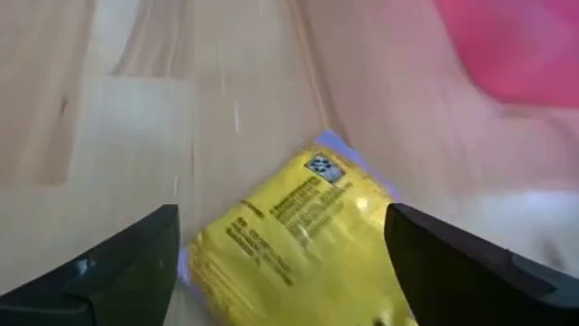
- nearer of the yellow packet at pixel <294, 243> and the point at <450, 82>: the yellow packet at pixel <294, 243>
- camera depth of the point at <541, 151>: 183 mm
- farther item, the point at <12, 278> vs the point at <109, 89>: the point at <109, 89>
